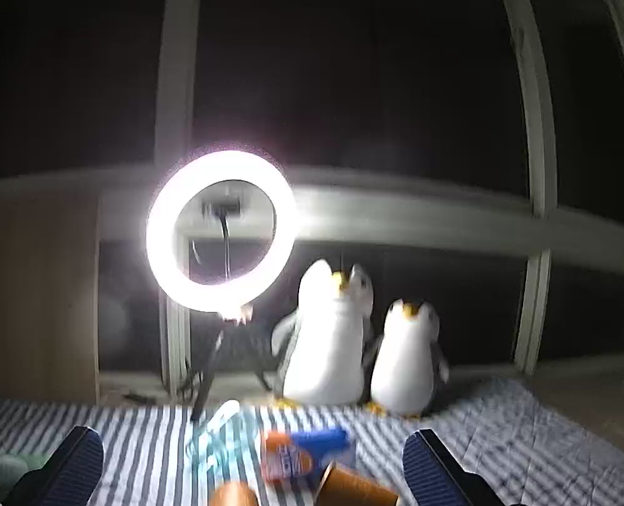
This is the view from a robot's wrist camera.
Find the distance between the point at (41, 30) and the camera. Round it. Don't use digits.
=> sixty-three centimetres
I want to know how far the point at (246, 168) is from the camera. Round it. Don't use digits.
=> fifty-nine centimetres
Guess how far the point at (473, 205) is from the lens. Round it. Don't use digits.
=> eighty-four centimetres
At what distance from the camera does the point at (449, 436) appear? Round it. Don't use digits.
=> fifty-six centimetres
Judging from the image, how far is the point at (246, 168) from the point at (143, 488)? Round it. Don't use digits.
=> forty-eight centimetres
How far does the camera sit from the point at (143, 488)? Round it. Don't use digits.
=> thirty-nine centimetres
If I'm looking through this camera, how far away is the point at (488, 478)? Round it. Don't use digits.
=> forty-three centimetres
